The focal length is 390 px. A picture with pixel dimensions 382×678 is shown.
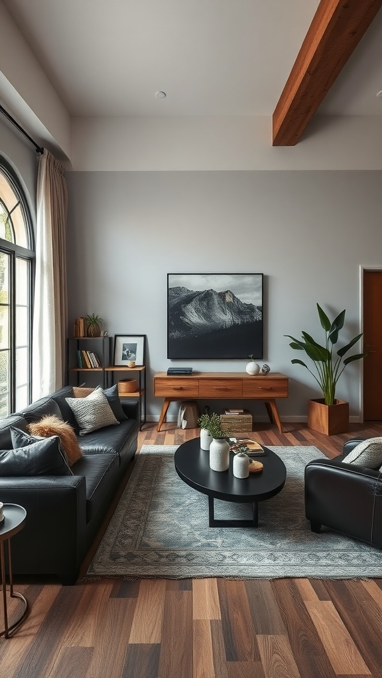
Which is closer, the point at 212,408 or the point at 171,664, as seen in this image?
the point at 171,664

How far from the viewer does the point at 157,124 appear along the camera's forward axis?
4.89 metres

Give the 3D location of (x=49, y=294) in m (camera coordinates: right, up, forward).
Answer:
(-1.54, 0.48, 4.27)

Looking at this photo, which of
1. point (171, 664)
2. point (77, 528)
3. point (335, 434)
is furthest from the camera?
point (335, 434)

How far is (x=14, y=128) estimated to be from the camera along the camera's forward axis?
3.79 meters

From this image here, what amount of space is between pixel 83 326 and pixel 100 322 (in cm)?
23

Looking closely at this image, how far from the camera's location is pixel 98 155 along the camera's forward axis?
495 centimetres

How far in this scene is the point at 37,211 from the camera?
4.22 m

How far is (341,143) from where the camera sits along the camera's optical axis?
493cm

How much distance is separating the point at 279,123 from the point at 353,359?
2.83m

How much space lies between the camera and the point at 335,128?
4.92 metres

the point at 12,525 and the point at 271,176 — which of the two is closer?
the point at 12,525

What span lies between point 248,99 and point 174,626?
193 inches

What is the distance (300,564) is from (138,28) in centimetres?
413

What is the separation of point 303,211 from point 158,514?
13.2ft

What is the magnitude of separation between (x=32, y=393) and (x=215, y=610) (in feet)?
10.4

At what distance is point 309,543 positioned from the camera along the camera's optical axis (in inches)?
90.0

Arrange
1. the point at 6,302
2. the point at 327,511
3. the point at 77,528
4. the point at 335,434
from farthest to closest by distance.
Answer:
the point at 335,434 > the point at 6,302 > the point at 327,511 > the point at 77,528

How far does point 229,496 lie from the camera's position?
2.25m

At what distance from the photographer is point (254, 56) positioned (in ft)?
12.1

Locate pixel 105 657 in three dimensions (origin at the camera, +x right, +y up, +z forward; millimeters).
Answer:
(-332, -1233, 1521)

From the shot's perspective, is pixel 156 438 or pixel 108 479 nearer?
pixel 108 479

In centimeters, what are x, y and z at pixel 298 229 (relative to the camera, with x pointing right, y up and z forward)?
(137, 141, 503)
